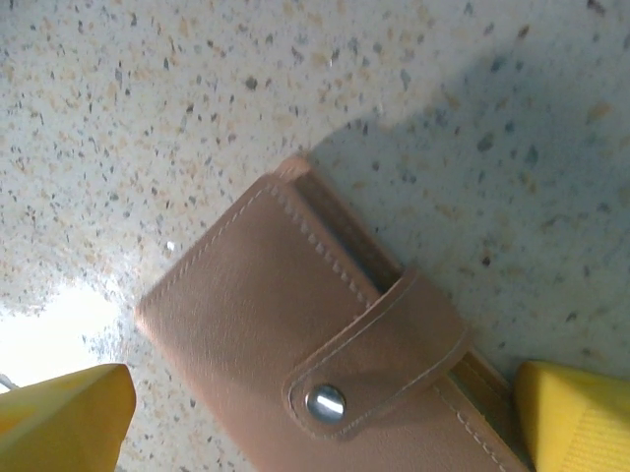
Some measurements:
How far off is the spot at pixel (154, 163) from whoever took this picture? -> 5.0 in
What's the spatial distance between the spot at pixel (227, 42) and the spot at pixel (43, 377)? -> 7.5 in
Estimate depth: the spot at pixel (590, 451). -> 2.7 in
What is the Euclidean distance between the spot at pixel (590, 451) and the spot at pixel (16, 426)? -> 4.0 in
